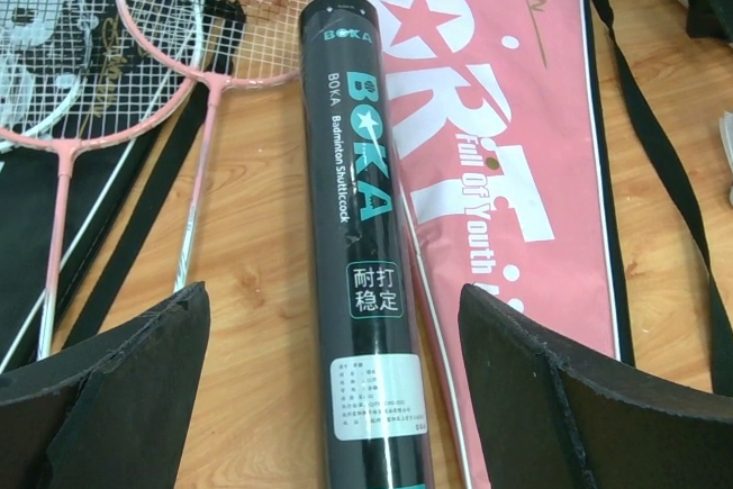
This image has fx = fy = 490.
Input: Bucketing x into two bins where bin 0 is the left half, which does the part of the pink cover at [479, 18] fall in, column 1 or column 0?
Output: column 1
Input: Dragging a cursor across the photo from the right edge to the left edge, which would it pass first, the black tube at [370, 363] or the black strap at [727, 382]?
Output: the black strap
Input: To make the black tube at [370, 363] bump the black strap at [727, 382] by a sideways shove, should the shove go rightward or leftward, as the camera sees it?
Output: rightward
